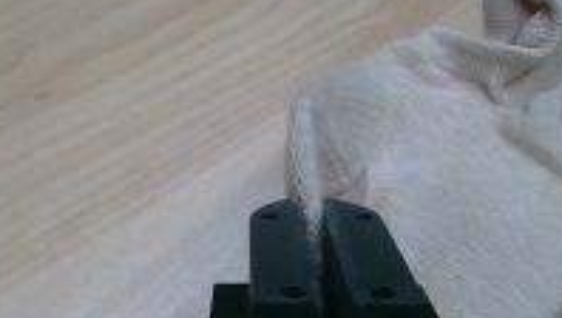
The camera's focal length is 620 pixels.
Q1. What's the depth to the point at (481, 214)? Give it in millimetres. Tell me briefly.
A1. The depth of the point at (481, 214) is 146 mm.

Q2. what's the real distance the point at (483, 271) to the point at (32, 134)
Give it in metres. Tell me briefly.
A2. The point at (32, 134) lies at a distance from the point at (483, 271) of about 0.148 m.

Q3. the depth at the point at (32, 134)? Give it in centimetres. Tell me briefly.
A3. The point at (32, 134) is at a depth of 20.2 cm.

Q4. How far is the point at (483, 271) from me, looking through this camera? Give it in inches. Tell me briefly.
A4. The camera sees the point at (483, 271) at a depth of 5.1 in.

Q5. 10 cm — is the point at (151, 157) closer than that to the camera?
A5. no

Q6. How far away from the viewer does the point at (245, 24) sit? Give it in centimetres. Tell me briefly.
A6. The distance from the camera to the point at (245, 24) is 24.7 cm.

